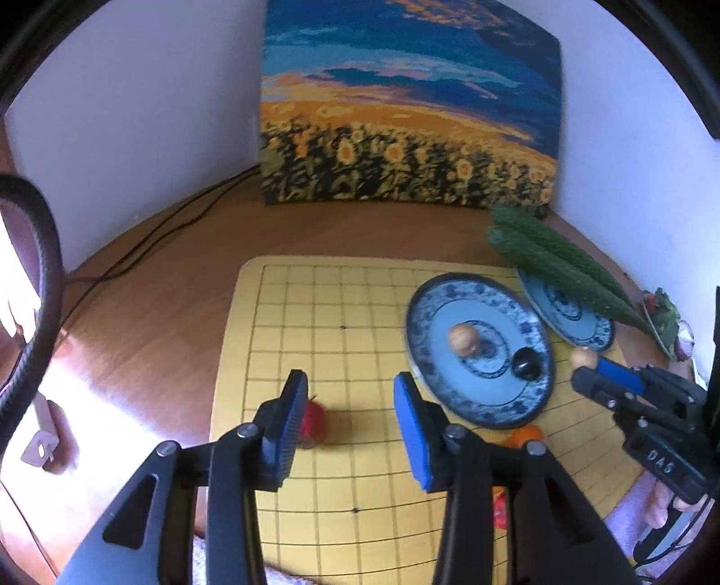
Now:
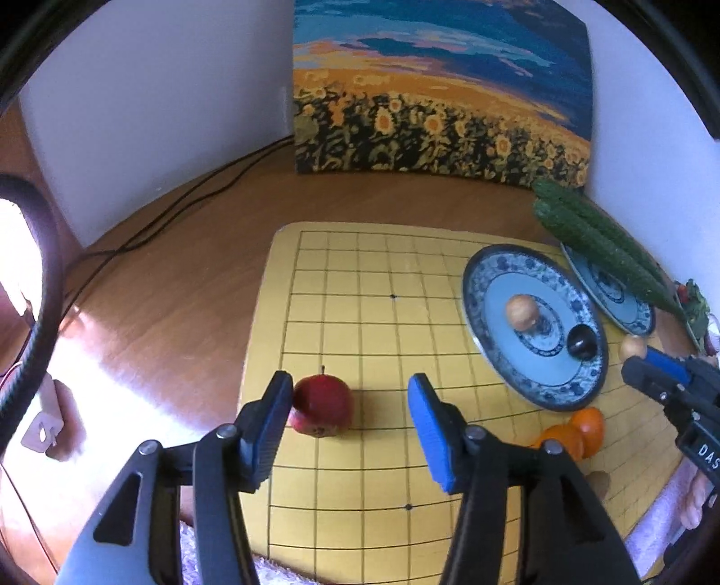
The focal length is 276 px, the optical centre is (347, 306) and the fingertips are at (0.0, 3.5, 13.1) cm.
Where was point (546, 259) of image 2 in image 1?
[496, 284]
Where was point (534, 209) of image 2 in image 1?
[487, 236]
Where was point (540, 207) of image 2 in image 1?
[491, 235]
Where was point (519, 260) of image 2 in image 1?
[469, 287]
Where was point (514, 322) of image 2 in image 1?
[454, 349]
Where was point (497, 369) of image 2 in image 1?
[435, 392]
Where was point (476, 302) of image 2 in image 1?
[420, 331]
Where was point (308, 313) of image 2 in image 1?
[268, 343]
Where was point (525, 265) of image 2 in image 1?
[474, 291]
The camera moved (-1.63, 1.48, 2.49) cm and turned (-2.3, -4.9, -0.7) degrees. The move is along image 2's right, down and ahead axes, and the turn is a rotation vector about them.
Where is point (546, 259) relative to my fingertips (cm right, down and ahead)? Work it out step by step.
In image 1: (496, 284)
Lens distortion: too large to triangulate
Depth by eye ≈ 20.4 cm
Right of the camera ≈ 18.4 cm
Down from the camera ≈ -4.4 cm
From the fingertips = (right, down, depth) - fingertips = (18.4, -4.4, 20.4) - (0.0, 3.5, 13.1) = (18.4, -7.9, 7.3) cm
Between the fingers? no
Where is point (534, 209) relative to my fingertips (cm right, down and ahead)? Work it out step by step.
In image 1: (487, 236)
Lens distortion: too large to triangulate
Depth by eye ≈ 21.3 cm
Right of the camera ≈ 18.4 cm
Down from the camera ≈ -9.6 cm
From the fingertips = (right, down, depth) - fingertips = (18.4, -9.6, 21.3) - (0.0, 3.5, 13.1) = (18.4, -13.1, 8.2) cm
Between the fingers? no
